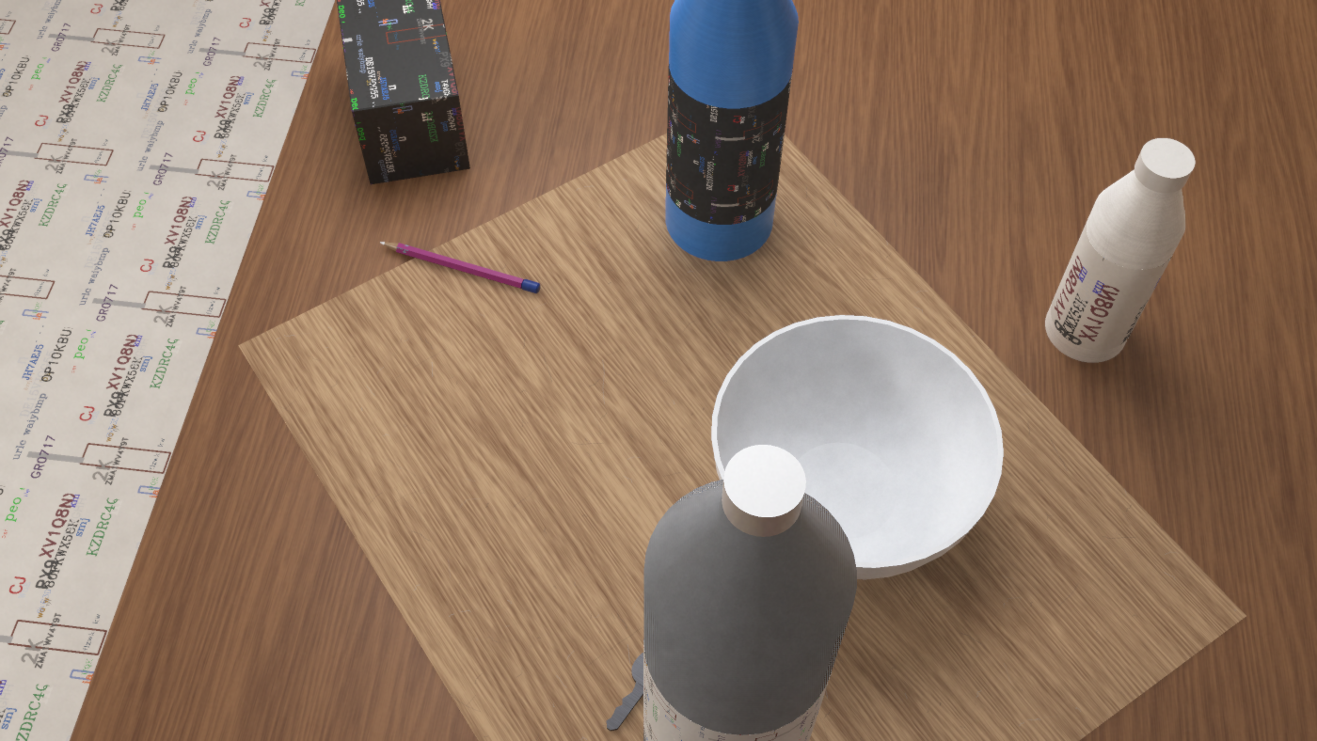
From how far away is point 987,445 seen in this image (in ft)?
2.629

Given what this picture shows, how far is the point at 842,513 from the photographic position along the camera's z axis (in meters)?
0.834

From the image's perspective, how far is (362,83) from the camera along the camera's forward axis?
0.928 meters

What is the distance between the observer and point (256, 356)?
2.942ft

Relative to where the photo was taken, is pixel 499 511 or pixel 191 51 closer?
pixel 499 511

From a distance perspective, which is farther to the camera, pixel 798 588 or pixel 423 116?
pixel 423 116

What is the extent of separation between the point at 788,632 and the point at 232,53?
1.592m

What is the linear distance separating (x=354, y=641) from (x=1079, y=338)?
1.612 feet

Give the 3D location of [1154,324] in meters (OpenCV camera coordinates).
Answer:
(0.333, -0.031, 0.919)

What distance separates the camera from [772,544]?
1.672 feet

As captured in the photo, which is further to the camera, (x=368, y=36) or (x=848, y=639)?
(x=368, y=36)

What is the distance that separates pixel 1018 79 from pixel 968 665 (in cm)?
47.6

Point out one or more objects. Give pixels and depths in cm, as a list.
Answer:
- bottle [1121, 255]: 81.0 cm

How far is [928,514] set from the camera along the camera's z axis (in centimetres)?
82.4

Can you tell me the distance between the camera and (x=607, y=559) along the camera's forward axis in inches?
32.32

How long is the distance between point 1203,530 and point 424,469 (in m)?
0.480

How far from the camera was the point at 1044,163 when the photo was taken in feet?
3.267

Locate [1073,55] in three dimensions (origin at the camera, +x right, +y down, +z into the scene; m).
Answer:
(0.321, -0.244, 1.056)
